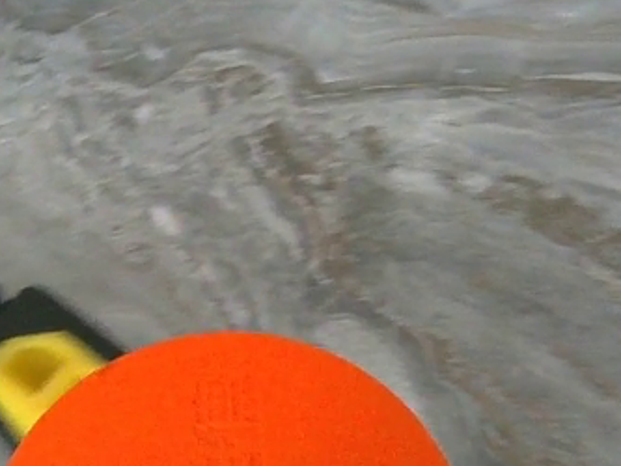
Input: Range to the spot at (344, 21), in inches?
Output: 20.7
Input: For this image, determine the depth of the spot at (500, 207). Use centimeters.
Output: 39.4
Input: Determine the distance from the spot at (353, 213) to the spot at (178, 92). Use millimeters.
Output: 190
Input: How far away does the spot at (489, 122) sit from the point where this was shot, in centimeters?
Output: 43.2
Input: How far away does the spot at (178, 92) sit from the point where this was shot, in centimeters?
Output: 53.2
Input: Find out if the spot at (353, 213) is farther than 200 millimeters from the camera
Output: Yes.
